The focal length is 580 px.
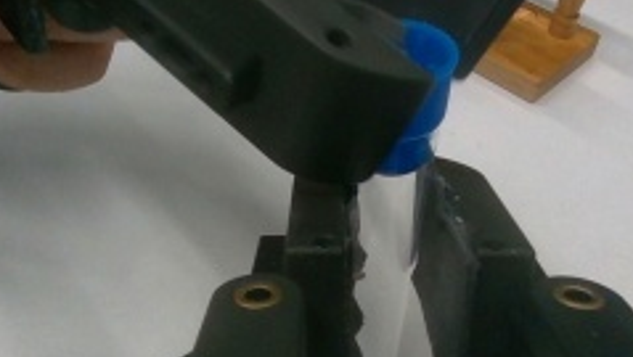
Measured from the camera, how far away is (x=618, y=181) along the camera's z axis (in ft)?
0.90

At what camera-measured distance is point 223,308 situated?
0.07 m

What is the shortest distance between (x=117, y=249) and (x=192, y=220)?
0.109ft

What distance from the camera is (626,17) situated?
0.37 m

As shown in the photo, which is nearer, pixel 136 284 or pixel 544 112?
pixel 136 284

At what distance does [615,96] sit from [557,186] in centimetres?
8.4

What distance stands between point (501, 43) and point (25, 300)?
0.893 feet

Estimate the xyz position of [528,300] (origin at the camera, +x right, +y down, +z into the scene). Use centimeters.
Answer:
(2.7, 1.5, 7.2)

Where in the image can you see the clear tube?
[388,297]

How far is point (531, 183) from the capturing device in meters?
0.27

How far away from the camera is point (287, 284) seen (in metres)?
0.07

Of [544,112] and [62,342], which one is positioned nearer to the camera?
[62,342]

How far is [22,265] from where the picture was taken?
243 millimetres

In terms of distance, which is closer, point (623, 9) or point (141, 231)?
point (141, 231)

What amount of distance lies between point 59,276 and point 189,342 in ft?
0.21

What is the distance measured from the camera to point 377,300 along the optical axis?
91 millimetres

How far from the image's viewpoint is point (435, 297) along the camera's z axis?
0.09 meters

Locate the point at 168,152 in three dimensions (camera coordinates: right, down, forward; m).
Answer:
(-0.074, -0.013, 0.289)
